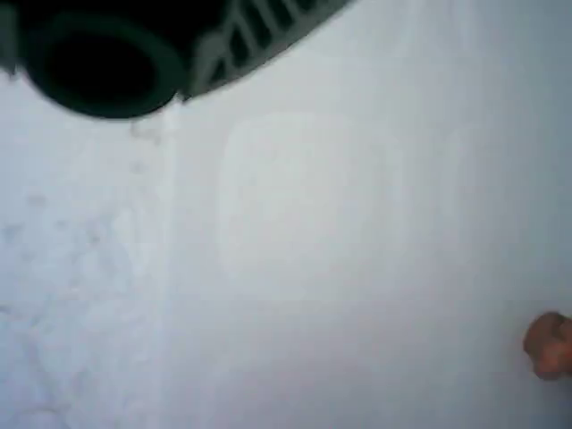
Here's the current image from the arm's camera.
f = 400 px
Taking depth into account, point column 369, row 29 and point column 210, row 337 are 22.3 centimetres apart.
Along the camera's viewing axis, point column 369, row 29 is 25.5 centimetres out.
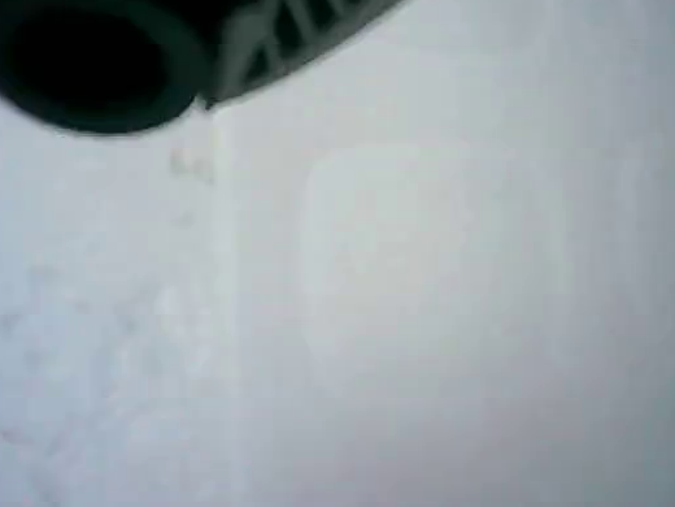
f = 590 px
Taking depth into account, point column 283, row 226 and point column 329, row 476 are 11.6 centimetres apart.
Along the camera's viewing axis, point column 152, row 328 is 26.5 centimetres out.
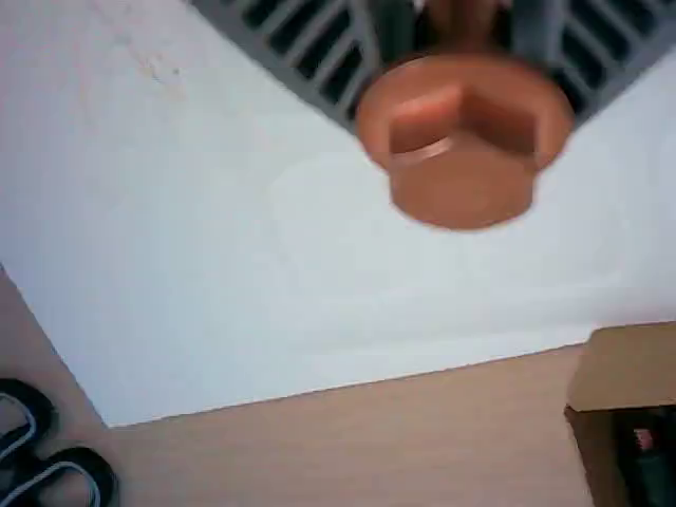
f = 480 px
Taking depth into account, point column 300, row 416 and point column 337, row 474 are 3.6 centimetres apart.
Along the camera's viewing axis, point column 290, row 447 is 25.5 centimetres out.
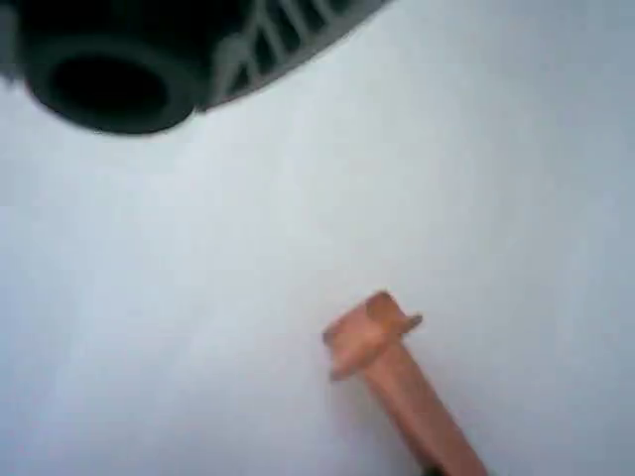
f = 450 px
Taking depth into account, point column 86, row 375 and point column 250, row 128 are 16.1 centimetres apart.
Along the camera's viewing axis, point column 214, row 374 is 24.3 centimetres out.
